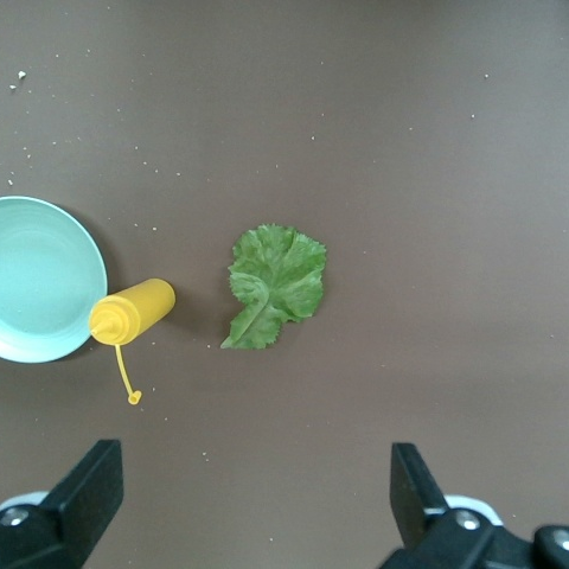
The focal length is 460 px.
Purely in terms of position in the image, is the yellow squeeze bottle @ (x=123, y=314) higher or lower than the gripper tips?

The yellow squeeze bottle @ (x=123, y=314) is higher in the image.

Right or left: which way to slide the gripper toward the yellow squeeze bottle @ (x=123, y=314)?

Left, as far as I can tell.

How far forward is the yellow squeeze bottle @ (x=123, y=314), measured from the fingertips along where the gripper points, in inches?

It's 9.9 inches.

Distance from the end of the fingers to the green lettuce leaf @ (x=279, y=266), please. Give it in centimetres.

Distance is 39.2 centimetres.

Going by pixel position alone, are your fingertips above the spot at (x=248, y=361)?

No.

